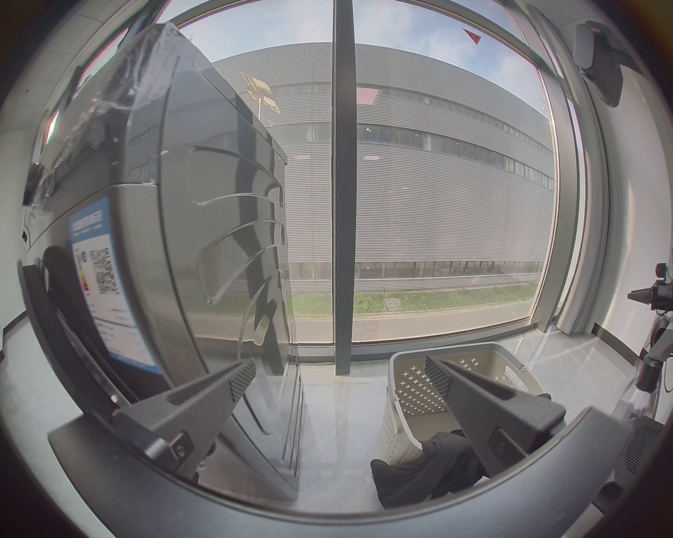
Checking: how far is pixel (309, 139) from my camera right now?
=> Approximately 58.6 cm.
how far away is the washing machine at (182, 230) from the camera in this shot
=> Approximately 9.8 cm.
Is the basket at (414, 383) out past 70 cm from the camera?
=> No.
